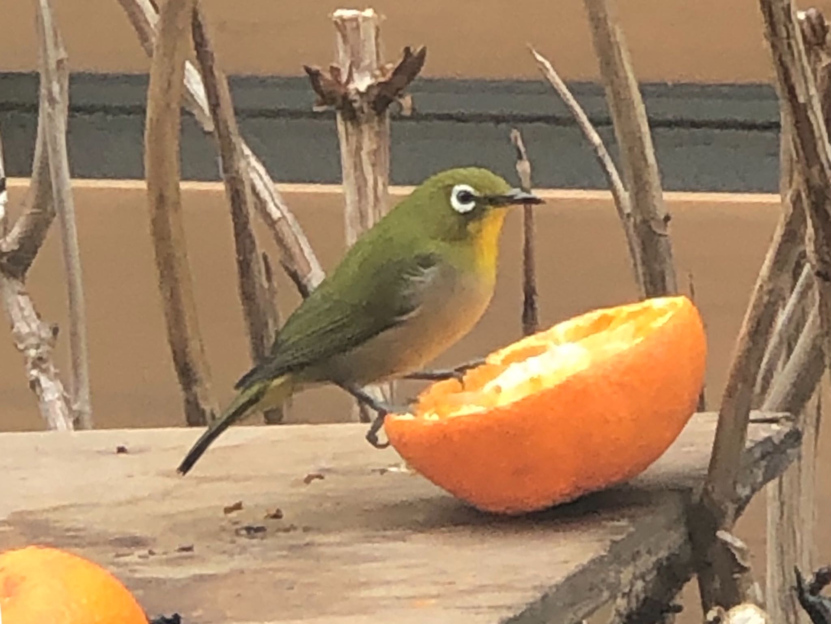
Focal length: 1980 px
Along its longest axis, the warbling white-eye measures 4.1 inches.
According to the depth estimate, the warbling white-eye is 18.0 inches from the camera.
